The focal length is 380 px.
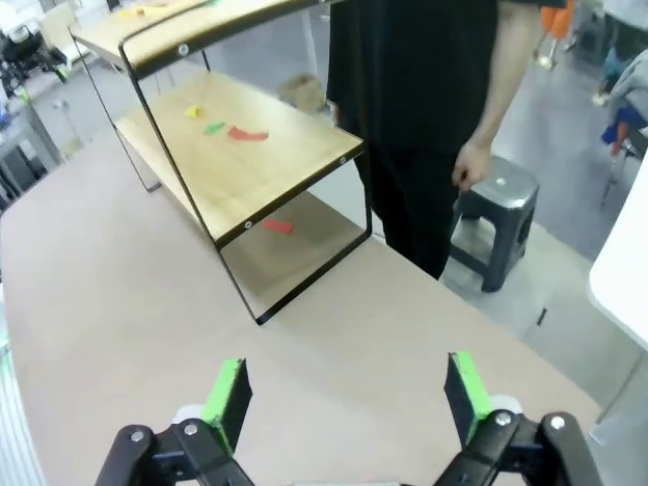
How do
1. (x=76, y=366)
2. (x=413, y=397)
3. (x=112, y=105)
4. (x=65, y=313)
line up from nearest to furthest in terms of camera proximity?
(x=413, y=397)
(x=76, y=366)
(x=65, y=313)
(x=112, y=105)

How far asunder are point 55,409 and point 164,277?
0.28 metres

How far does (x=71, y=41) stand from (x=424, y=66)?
2059 mm

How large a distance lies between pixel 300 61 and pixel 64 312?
2.85 meters

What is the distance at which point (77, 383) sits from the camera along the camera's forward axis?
435 millimetres

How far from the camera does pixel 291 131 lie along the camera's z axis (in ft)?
1.49

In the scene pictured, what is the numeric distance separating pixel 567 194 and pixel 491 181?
824 mm

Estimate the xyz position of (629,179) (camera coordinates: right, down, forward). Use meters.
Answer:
(1.825, -0.395, 1.671)

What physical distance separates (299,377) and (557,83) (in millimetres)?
3102

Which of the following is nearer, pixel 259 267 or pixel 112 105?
pixel 259 267

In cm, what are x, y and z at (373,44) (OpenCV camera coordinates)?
(8.6, -35.1, 59.2)

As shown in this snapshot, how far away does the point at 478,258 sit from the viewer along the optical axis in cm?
135.0

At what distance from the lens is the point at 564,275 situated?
1320mm

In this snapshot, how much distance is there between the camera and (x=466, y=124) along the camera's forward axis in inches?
26.44

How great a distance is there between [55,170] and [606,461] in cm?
191.9

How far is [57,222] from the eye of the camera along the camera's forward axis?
0.68 metres

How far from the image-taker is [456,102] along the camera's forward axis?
0.63 m

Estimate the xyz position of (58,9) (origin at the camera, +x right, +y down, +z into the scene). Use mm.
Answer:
(-1503, -1330, 1412)

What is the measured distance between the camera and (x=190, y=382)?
0.43 meters

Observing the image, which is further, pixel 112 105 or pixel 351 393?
pixel 112 105

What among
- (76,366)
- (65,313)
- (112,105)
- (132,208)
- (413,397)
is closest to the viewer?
(413,397)

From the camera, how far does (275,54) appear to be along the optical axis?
3.06 m

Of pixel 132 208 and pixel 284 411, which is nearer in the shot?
pixel 284 411
